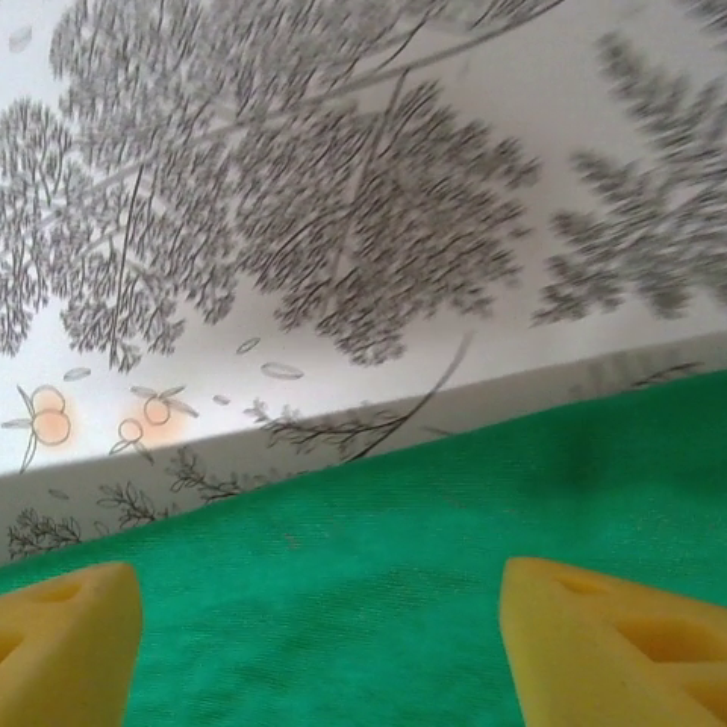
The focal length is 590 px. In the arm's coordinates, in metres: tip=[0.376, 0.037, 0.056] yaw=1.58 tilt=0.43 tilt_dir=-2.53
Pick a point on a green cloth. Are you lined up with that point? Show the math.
Green cloth: at (324, 597)
Spot straight below the gripper: (355, 522)
Error right in the image ≈ -0.007 m
Error up in the image ≈ -0.018 m
Image right, in the arm's axes = (cos(yaw), sin(yaw)) = (cos(1.58), sin(1.58)) = (-0.009, 1.000)
Image up, in the arm's axes = (-sin(yaw), cos(yaw)) = (-1.000, -0.009)
Move = error right × image right + error up × image up = -0.007 × (-0.009, 1.000) + (-0.018) × (-1.000, -0.009) = (0.018, -0.007) m
New position = tip + move = (0.376, 0.037) + (0.018, -0.007) = (0.394, 0.030) m
Distance to move = √(0.018² + (-0.007)²) = 0.019 m
Lined up (within 0.02 m)? 0.019 < 0.02, so yes
